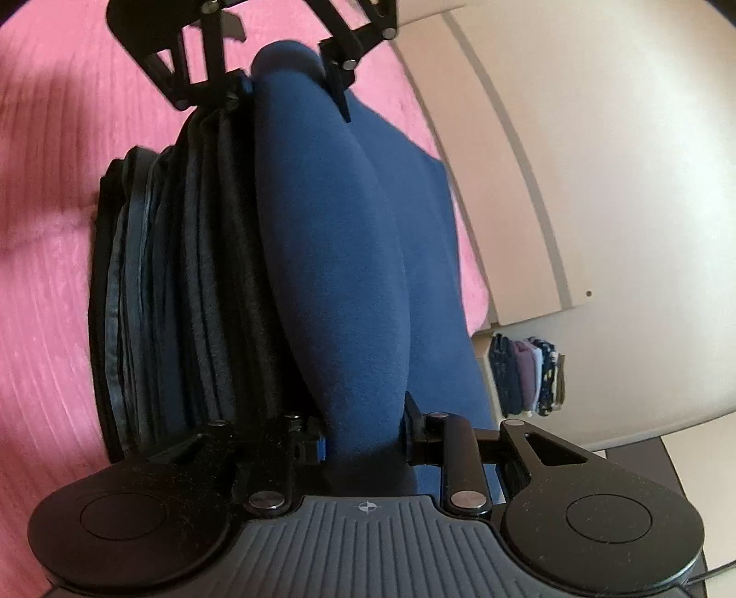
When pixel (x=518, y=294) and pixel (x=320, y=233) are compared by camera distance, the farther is pixel (x=518, y=294).
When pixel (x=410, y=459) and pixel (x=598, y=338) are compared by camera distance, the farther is pixel (x=598, y=338).
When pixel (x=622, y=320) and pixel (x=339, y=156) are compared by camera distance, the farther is pixel (x=622, y=320).
